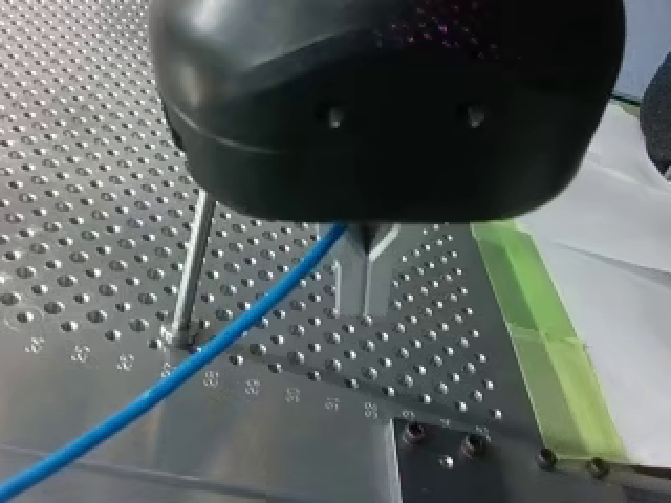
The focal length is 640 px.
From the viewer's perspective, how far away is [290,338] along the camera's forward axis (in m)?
0.335

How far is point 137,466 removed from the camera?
25.1 centimetres

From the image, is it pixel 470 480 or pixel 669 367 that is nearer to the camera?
pixel 470 480

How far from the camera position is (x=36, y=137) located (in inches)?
16.12

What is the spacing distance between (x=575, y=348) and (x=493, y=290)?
6.2 centimetres

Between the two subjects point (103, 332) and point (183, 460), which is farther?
point (103, 332)

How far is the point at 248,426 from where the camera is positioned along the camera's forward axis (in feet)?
0.929

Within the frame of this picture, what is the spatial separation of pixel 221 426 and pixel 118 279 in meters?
0.103

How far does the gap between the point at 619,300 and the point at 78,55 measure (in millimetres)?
460

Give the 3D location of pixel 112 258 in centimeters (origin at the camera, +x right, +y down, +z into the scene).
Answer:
(-12.1, 0.4, 34.1)

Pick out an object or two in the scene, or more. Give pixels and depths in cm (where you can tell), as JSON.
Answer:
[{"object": "cable", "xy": [179, 378]}, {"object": "thin upright post", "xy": [191, 260], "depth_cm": 28.5}]

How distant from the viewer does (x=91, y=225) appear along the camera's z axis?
1.172ft

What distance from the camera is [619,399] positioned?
379 mm

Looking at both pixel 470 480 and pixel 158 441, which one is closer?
pixel 158 441

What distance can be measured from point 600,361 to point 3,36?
19.71 inches

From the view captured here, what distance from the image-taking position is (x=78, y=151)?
0.411 m

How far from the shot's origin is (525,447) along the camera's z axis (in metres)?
0.325

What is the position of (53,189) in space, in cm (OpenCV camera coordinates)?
(-16.6, -3.6, 37.2)
